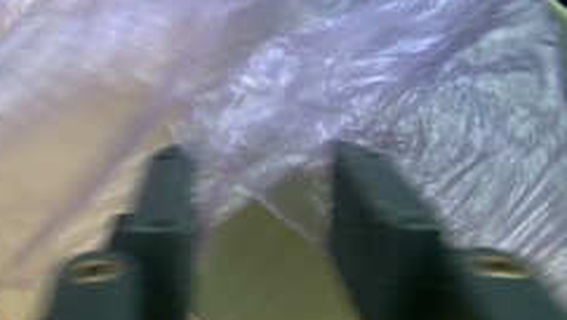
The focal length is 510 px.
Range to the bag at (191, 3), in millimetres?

roughly 138 millimetres

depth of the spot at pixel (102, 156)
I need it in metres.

roughly 0.135 metres

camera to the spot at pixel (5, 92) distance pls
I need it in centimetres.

roughly 12.4 centimetres

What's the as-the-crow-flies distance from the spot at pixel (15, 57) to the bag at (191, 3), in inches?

roughly 2.0 inches

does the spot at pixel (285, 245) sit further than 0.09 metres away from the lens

yes

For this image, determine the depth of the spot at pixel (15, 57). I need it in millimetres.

roughly 126 millimetres

